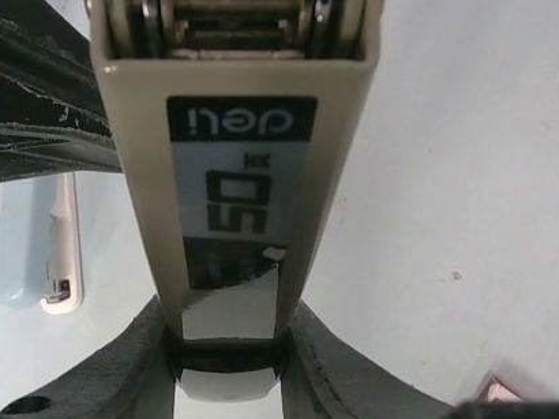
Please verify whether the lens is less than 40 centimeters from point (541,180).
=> Yes
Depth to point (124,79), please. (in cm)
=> ~5.9 centimeters
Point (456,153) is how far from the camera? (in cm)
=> ~29.0 centimeters
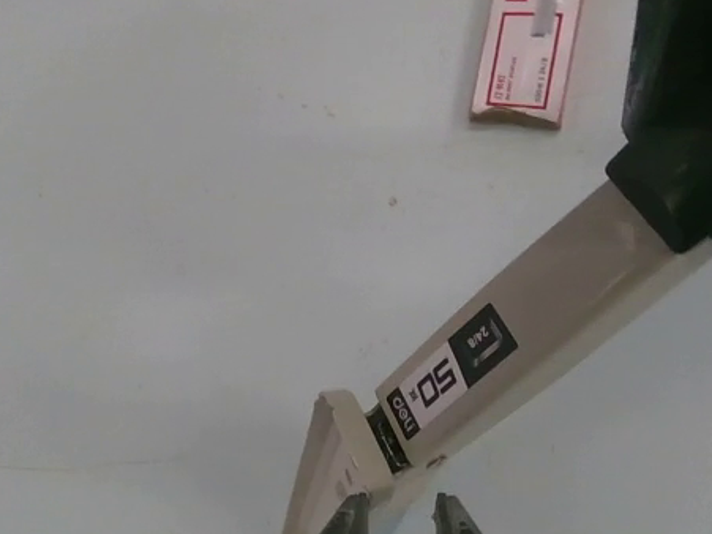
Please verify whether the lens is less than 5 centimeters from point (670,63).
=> No
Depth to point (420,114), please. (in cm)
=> ~27.3 centimeters
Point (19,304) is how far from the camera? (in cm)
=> ~35.5 centimeters
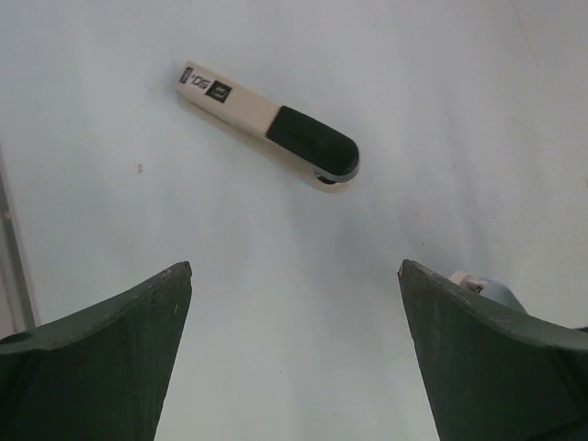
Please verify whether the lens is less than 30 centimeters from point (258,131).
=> Yes
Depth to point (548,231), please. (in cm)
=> ~30.6 centimeters
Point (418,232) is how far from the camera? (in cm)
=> ~29.9 centimeters
